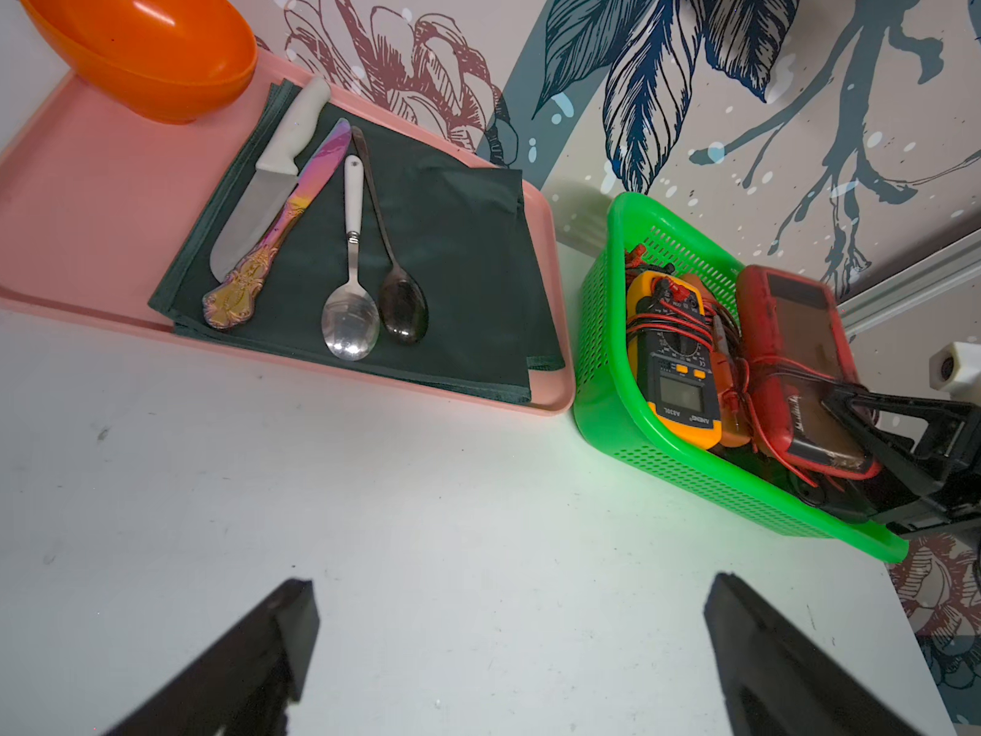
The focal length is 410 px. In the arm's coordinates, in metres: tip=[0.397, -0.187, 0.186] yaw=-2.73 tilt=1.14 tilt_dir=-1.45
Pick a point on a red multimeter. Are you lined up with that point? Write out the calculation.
Red multimeter: at (793, 357)
Going straight down, the gripper lands at: (344, 628)
Gap right in the picture ≈ 0.294 m
Gap up in the picture ≈ 0.181 m
Picture right, in the arm's axes = (cos(yaw), sin(yaw)) = (cos(-2.73), sin(-2.73)) = (-0.916, -0.400)
Picture up, in the arm's axes = (-sin(yaw), cos(yaw)) = (0.400, -0.916)
Move = gap right * picture right + gap up * picture up = 0.294 * (-0.916, -0.400) + 0.181 * (0.400, -0.916) = (-0.197, -0.283) m
Goal = tip + move = (0.397, -0.187) + (-0.197, -0.283) = (0.200, -0.470) m
Distance to move = sqrt((-0.197)^2 + (-0.283)^2) = 0.345 m
Lined up (within 0.02 m)? 0.345 >= 0.02, so no
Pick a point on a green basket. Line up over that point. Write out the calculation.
Green basket: at (600, 409)
Going straight down, the gripper lands at: (344, 628)
Gap right in the picture ≈ 0.153 m
Gap up in the picture ≈ 0.138 m
Picture right, in the arm's axes = (cos(yaw), sin(yaw)) = (cos(-2.73), sin(-2.73)) = (-0.916, -0.400)
Picture up, in the arm's axes = (-sin(yaw), cos(yaw)) = (0.400, -0.916)
Move = gap right * picture right + gap up * picture up = 0.153 * (-0.916, -0.400) + 0.138 * (0.400, -0.916) = (-0.085, -0.188) m
Goal = tip + move = (0.397, -0.187) + (-0.085, -0.188) = (0.312, -0.375) m
Distance to move = sqrt((-0.085)^2 + (-0.188)^2) = 0.206 m
Lined up before moving (within 0.02 m)? 0.206 >= 0.02, so no
